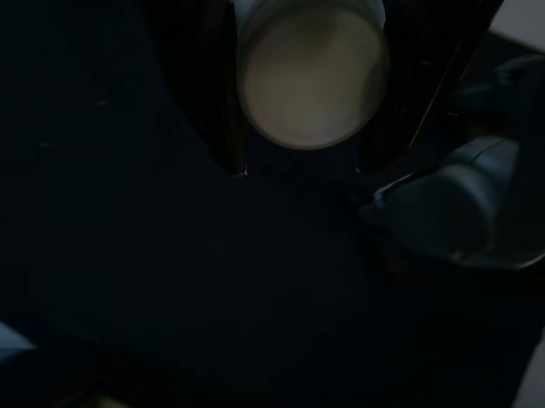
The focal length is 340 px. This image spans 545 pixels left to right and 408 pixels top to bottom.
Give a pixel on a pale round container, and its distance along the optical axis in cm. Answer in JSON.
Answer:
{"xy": [311, 72], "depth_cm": 7.4}

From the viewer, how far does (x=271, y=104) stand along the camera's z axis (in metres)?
0.078

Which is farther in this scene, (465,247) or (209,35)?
(465,247)

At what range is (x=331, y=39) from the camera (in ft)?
0.226

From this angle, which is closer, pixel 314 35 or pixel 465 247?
pixel 314 35

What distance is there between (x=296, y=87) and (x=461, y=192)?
0.230m

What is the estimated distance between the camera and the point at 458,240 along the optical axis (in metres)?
0.271

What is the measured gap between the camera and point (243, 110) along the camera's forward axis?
80mm

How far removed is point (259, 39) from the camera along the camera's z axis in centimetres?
6.8

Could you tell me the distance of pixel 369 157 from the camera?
99 mm

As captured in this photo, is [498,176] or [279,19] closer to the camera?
[279,19]

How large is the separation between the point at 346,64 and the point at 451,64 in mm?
21

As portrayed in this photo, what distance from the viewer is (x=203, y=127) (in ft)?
0.274

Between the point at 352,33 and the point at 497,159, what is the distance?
0.740 feet

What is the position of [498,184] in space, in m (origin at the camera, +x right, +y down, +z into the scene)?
(0.159, -0.019, 0.233)

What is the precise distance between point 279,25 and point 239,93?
17 mm

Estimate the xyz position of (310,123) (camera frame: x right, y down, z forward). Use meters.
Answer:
(0.009, -0.022, 0.083)

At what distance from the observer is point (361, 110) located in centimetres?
8.1
